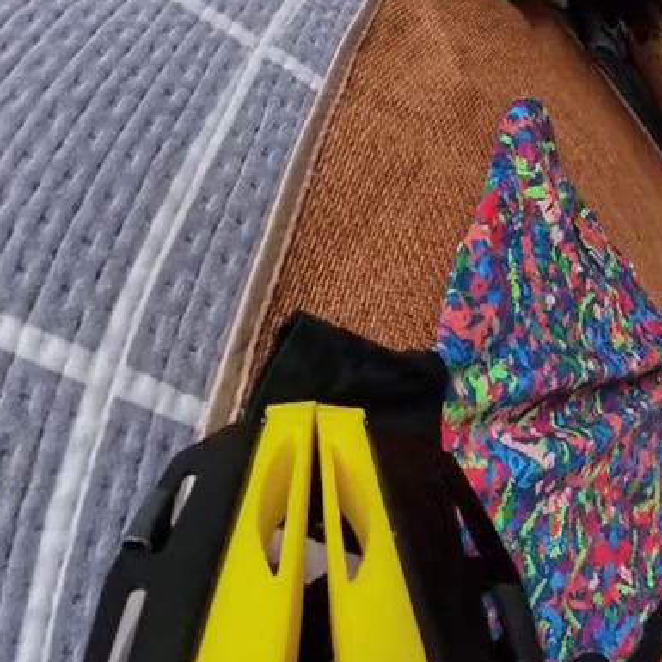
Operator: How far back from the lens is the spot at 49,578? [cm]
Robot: around 21.2 centimetres
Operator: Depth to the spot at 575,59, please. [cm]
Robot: around 84.3 centimetres
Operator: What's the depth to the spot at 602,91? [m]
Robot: around 0.893 metres
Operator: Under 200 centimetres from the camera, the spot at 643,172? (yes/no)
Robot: yes
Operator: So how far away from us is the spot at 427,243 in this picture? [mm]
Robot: around 457 millimetres
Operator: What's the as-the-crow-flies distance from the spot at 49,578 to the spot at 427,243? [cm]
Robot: around 40.8 centimetres
